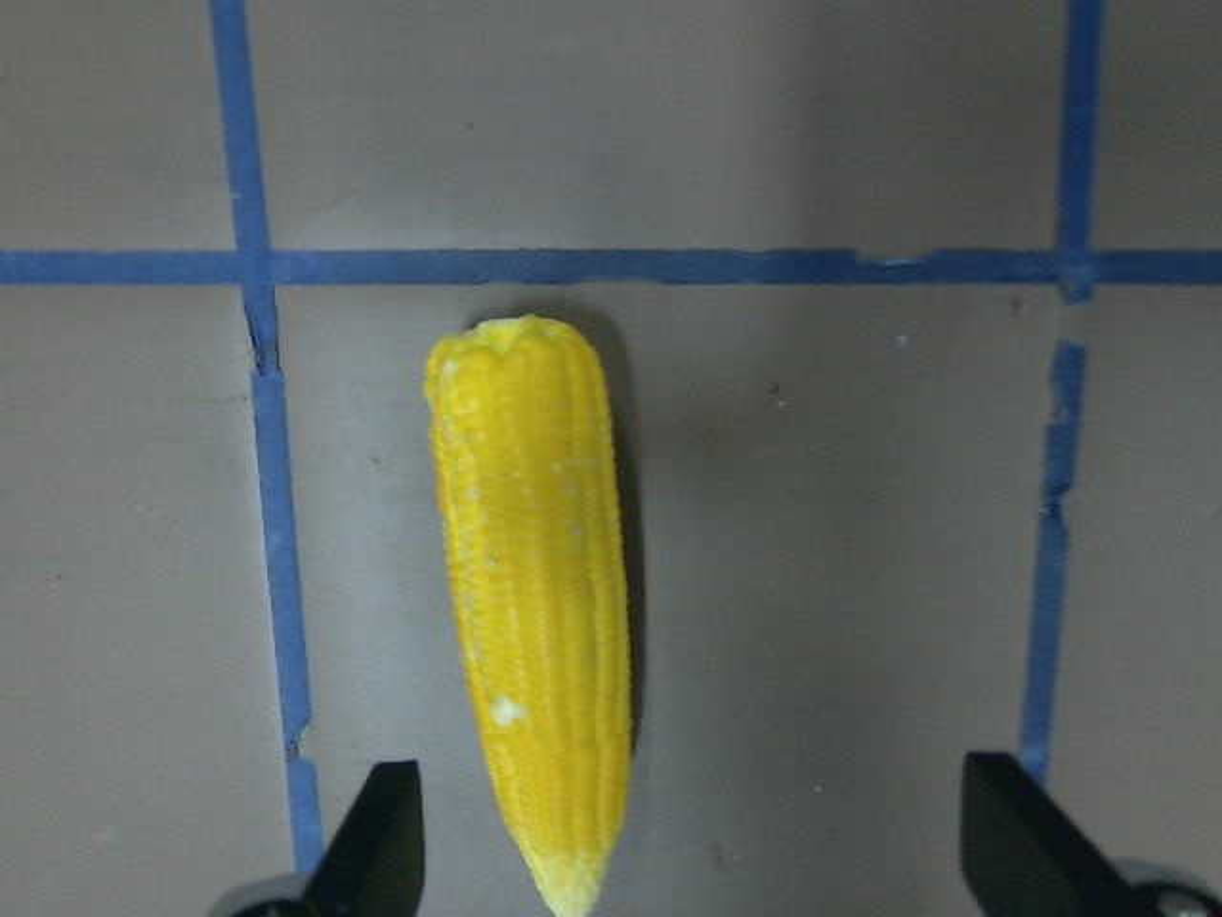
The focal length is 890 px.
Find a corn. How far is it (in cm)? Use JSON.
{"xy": [524, 453], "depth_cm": 22.7}
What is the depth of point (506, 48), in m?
0.247
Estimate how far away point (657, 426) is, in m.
0.270
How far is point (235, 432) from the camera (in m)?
0.271
